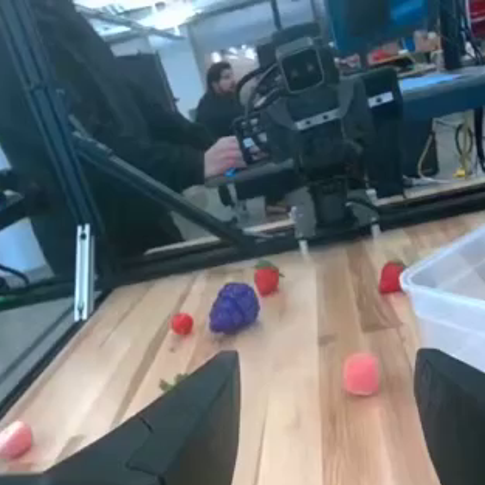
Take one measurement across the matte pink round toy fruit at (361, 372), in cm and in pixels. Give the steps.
Actual span ≈ 3.2 cm
Edges: (361, 354), (361, 395)
Span in pixels = 395 − 354 = 41 px
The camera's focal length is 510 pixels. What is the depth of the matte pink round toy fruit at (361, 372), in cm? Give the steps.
Distance = focal length × actual span ÷ span in pixels = 510 × 3.2 ÷ 41 = 39.8 cm
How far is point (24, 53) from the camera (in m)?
0.659
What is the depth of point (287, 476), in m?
0.334
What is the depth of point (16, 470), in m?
0.411
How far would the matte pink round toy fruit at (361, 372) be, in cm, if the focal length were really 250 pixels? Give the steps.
Distance = focal length × actual span ÷ span in pixels = 250 × 3.2 ÷ 41 = 19.5 cm
